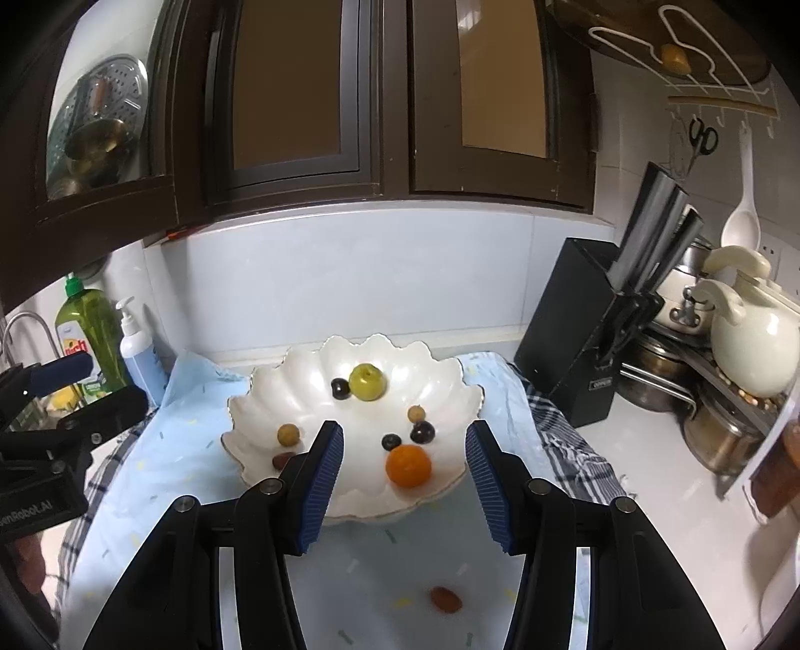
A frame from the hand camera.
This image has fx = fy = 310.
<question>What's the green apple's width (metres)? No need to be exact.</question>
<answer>roughly 0.05 m</answer>
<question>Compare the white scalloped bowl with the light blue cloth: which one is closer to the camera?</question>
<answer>the light blue cloth</answer>
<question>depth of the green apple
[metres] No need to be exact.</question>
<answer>roughly 0.39 m</answer>
